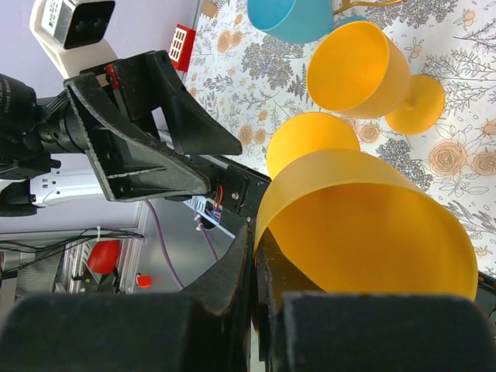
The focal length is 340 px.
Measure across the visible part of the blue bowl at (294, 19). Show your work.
Real size ≈ 10.3 cm
Edges: (251, 21), (332, 21)
Size in the image = 332 − 251 = 81 px
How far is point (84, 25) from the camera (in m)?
0.250
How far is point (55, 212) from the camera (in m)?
0.805
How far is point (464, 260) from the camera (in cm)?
12.5
